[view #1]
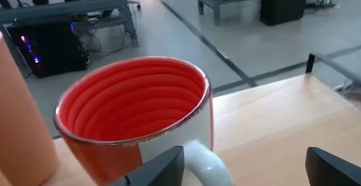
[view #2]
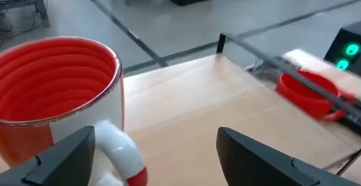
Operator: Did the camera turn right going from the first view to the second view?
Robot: Yes.
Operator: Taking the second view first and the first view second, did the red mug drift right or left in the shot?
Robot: Right.
